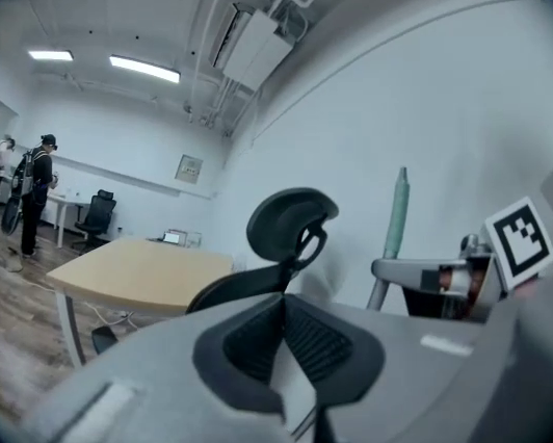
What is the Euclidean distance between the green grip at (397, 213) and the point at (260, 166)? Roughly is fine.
About 1.4 metres
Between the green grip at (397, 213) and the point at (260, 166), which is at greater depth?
The point at (260, 166)
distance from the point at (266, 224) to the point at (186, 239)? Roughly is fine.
About 3.2 metres
